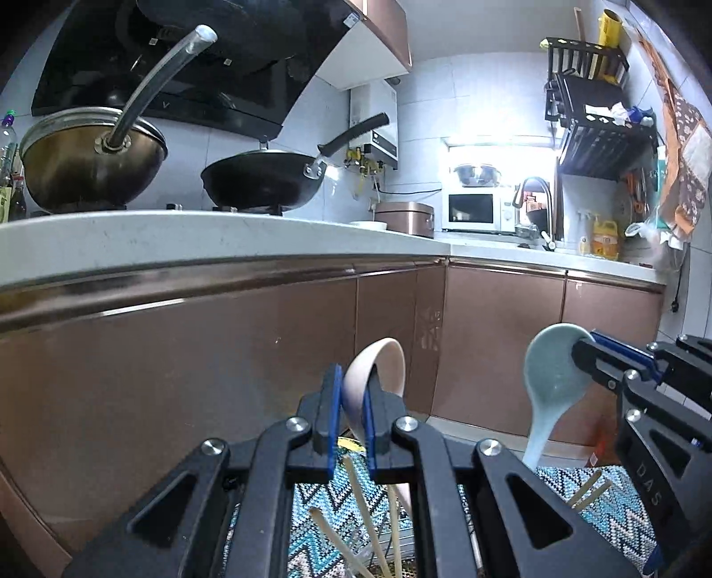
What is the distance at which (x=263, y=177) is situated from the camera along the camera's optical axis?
0.512 meters

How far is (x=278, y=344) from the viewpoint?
328 millimetres

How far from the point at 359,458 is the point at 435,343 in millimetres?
654

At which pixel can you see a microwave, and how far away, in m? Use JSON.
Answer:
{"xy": [474, 208], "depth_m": 1.319}

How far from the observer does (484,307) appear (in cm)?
89.3

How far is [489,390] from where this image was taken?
911mm

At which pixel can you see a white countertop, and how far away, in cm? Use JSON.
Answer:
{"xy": [177, 236], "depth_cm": 19.9}

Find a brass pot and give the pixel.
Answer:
(89, 159)

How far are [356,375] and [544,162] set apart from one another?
1.632 metres

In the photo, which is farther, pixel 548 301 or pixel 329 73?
pixel 329 73

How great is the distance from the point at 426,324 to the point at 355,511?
62.8 centimetres

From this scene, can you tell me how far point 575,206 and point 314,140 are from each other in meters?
1.362

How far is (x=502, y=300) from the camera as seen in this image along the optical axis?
33.54 inches

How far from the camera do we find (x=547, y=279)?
29.45 inches

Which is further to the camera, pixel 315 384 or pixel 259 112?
pixel 259 112

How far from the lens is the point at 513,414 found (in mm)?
858

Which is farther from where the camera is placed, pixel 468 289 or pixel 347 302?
pixel 468 289

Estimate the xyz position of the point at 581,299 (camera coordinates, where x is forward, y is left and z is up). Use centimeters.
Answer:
(68.0, -77.3, 0.1)

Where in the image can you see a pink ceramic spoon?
(379, 369)

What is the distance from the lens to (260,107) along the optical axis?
707 millimetres

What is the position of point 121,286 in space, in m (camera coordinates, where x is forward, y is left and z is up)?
(0.164, 0.188, 0.011)
